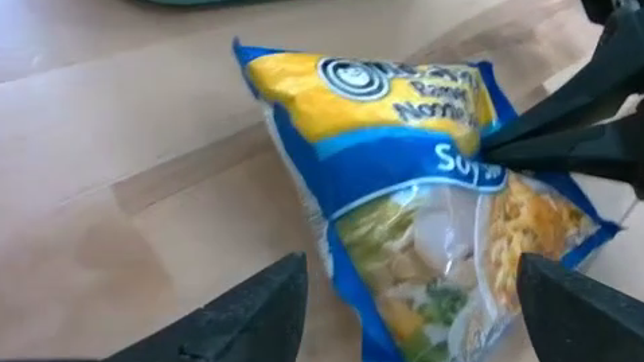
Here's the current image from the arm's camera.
### Quick check: fingertips to the packet seen at column 410, row 205, along the approach axis, how far?
27 mm

### in gripper frame, up/down to the packet seen at column 410, row 205?
up by 7 mm

